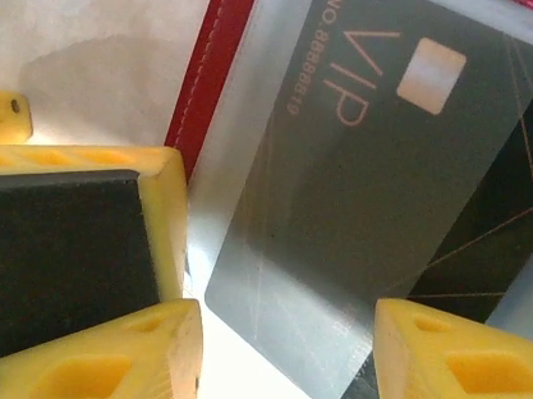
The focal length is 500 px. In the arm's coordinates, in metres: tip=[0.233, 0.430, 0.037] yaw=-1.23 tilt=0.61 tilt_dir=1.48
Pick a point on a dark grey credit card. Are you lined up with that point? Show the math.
Dark grey credit card: at (387, 141)
Going straight down, the gripper lands at: (327, 287)
Offset right in the image ≈ 0.012 m
Offset up in the image ≈ 0.033 m
Image right, in the arm's axes = (cos(yaw), sin(yaw)) = (cos(-1.23), sin(-1.23)) = (0.334, -0.942)
Image up, in the arm's axes = (-sin(yaw), cos(yaw)) = (0.942, 0.334)
Move = offset right · image right + offset up · image up = 0.012 · (0.334, -0.942) + 0.033 · (0.942, 0.334) = (0.035, 0.000) m
Goal = tip + move = (0.233, 0.430) + (0.035, 0.000) = (0.268, 0.430) m
Distance to move = √(0.035² + 0.000²) = 0.035 m
Lined up (within 0.02 m)? 0.035 ≥ 0.02, so no
